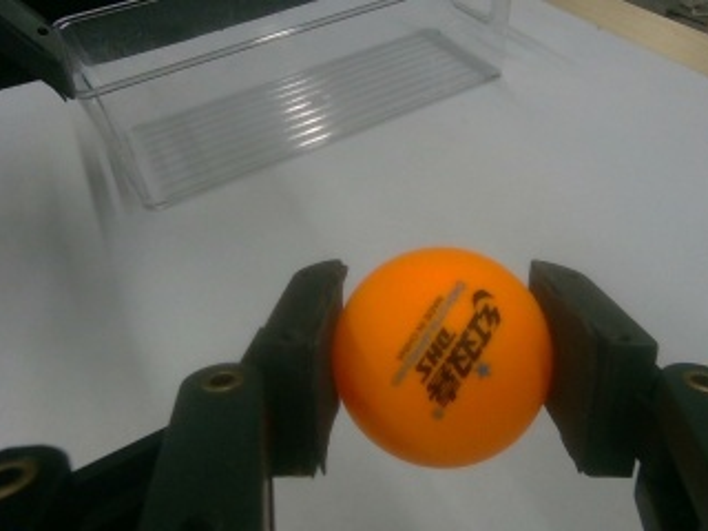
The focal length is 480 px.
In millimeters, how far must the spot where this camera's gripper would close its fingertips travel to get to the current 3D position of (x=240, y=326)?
133

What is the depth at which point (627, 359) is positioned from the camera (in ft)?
0.212

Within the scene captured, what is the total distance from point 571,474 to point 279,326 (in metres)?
0.141

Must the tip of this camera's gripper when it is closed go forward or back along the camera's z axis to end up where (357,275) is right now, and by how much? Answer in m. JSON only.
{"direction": "forward", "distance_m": 0.123}

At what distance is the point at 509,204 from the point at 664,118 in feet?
0.429

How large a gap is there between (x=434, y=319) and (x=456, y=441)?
19mm

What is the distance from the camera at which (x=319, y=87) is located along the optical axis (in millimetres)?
342

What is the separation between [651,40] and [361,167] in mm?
294

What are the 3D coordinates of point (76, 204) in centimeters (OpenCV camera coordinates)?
(-16.1, -3.6, 29.3)

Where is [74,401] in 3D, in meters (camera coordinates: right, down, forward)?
(-0.116, 0.057, 0.209)

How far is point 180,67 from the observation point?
0.771ft

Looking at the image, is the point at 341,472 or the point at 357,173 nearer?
the point at 341,472

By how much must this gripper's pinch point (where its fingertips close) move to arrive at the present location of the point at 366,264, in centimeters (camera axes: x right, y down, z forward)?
(-1.2, -0.7, 12.6)

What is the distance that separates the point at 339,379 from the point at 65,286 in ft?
0.731

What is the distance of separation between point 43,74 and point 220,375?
165mm

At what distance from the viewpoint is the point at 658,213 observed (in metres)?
0.236

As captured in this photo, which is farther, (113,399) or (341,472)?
(113,399)

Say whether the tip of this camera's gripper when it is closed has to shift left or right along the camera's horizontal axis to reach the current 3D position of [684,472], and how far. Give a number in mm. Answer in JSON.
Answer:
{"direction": "right", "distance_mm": 21}

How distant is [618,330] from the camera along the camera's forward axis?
0.068 m

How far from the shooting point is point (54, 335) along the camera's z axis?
233mm

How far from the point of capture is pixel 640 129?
282 millimetres

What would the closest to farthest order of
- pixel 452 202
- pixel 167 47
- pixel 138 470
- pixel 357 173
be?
pixel 138 470 < pixel 452 202 < pixel 357 173 < pixel 167 47

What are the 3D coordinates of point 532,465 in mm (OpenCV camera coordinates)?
(64, 72, 168)

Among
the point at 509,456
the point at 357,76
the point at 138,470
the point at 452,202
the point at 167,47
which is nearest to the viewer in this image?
the point at 138,470

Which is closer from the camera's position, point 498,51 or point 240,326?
point 240,326

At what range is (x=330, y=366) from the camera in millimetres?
81

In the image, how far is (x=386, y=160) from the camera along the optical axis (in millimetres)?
288
